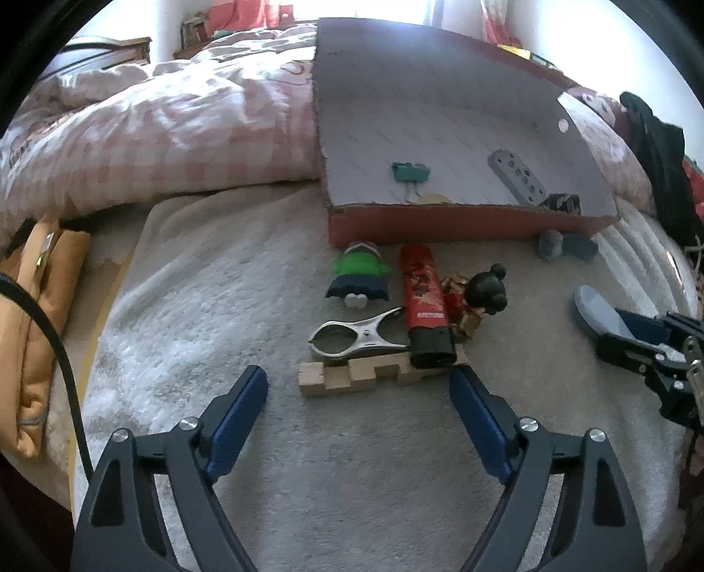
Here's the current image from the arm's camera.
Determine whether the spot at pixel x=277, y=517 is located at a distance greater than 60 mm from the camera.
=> yes
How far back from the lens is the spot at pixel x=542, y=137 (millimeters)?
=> about 234 mm
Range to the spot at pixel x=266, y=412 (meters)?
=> about 0.108 m
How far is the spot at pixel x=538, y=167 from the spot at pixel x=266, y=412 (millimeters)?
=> about 318 mm
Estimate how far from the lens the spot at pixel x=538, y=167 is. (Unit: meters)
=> about 0.216 m
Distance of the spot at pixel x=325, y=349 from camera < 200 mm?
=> yes
